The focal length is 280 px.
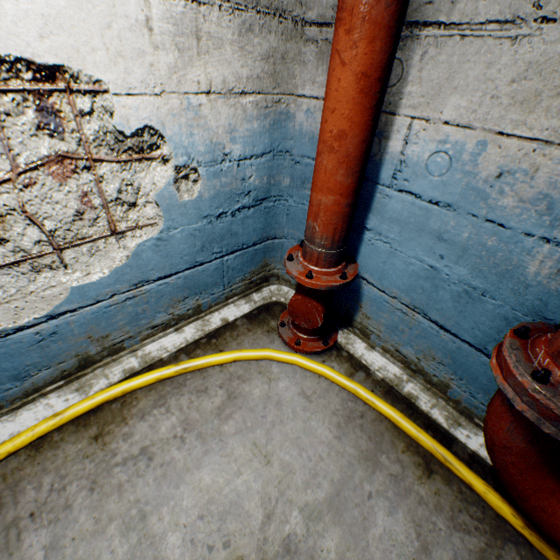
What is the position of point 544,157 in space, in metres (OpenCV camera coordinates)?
(1.00, -0.46, 1.06)

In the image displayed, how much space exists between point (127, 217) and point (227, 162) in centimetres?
65

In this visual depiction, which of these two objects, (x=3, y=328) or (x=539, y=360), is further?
(x=3, y=328)

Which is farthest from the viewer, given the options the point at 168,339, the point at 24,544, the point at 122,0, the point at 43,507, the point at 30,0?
the point at 168,339

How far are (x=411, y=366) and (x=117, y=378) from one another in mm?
1951

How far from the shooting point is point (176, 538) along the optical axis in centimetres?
129

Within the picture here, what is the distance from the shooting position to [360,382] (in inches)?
78.7

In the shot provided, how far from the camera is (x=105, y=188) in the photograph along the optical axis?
1313 mm

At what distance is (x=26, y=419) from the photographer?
1568 millimetres

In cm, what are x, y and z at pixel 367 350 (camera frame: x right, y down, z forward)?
(65, 53, 209)

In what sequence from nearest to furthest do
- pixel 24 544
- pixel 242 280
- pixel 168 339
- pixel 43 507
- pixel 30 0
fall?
1. pixel 30 0
2. pixel 24 544
3. pixel 43 507
4. pixel 168 339
5. pixel 242 280

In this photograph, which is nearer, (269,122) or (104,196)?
(104,196)

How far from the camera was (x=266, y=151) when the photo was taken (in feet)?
5.98

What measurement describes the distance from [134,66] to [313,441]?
2.07 meters

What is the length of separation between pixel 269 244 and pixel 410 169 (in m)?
1.19

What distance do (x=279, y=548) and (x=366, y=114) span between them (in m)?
2.00

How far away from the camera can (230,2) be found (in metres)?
1.28

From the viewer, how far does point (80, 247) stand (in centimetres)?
137

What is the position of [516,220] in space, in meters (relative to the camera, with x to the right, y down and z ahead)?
(1.00, -0.25, 1.19)

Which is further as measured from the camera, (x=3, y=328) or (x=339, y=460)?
(x=339, y=460)

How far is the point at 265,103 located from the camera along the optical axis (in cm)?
165

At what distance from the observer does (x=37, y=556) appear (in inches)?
47.8

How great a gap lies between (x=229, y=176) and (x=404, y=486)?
2.03 meters
